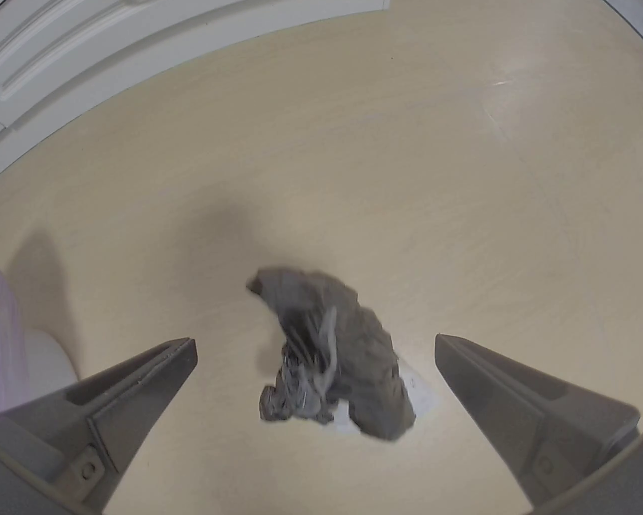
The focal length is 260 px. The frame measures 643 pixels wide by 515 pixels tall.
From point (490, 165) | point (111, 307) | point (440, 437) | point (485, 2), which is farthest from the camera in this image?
point (485, 2)

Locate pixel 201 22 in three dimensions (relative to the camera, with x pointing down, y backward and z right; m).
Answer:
(-0.368, -0.285, -0.193)

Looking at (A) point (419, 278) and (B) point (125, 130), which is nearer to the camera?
(A) point (419, 278)

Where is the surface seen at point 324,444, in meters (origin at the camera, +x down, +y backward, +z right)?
(0.191, -0.242, 0.005)

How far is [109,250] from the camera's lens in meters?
0.28

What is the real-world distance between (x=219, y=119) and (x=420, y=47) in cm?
36.5

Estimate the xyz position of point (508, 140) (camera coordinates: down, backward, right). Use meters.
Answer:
(-0.160, -0.308, 0.277)

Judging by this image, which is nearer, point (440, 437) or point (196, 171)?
point (440, 437)

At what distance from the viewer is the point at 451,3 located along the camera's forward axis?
0.38 metres

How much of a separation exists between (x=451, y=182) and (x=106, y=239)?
0.46 metres

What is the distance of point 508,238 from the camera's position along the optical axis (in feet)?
0.92

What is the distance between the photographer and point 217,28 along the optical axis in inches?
12.14

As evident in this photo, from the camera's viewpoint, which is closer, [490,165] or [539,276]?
[539,276]

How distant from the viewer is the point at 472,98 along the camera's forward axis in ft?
1.06

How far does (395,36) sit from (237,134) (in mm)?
338

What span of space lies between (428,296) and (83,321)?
426 mm

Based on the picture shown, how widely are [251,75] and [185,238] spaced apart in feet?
0.89

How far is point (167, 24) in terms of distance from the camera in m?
0.26

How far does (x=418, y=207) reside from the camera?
0.29 meters

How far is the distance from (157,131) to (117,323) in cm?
27.8

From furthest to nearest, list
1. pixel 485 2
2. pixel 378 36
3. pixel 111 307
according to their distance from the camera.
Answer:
1. pixel 485 2
2. pixel 378 36
3. pixel 111 307

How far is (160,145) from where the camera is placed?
0.31 meters

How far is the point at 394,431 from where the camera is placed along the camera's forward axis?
109 millimetres
